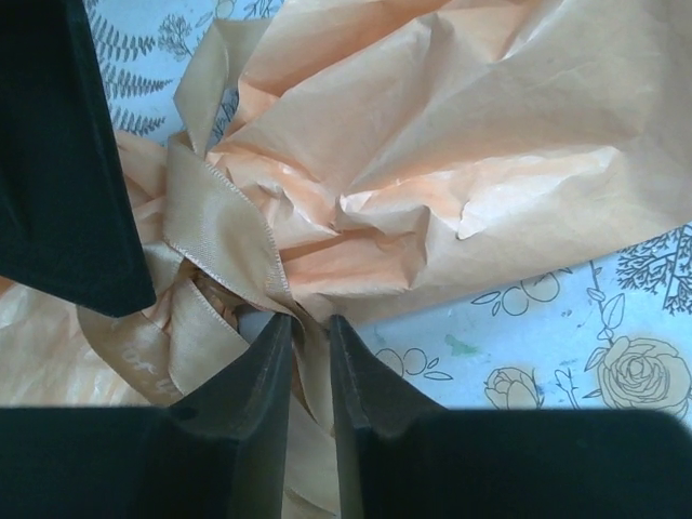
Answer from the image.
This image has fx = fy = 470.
1. camera to point (307, 264) distance pls
14.4 centimetres
2. Which lies at a shorter distance from the camera: point (415, 79) or point (469, 380)?
point (415, 79)
3. Find the depth of point (313, 209).
13.7 centimetres
4. Looking at this photo, what's the depth of point (452, 337)?
17.0 centimetres
5. Compute the norm of the vector from point (313, 209) to point (135, 231).
4.9 centimetres
6. distance from camera to point (135, 231)?
11.6 centimetres
7. Could you work out the distance between point (346, 262) and point (307, 264)?
1.2 centimetres
8. Find the distance between point (346, 262) and the camera.
14.2 centimetres
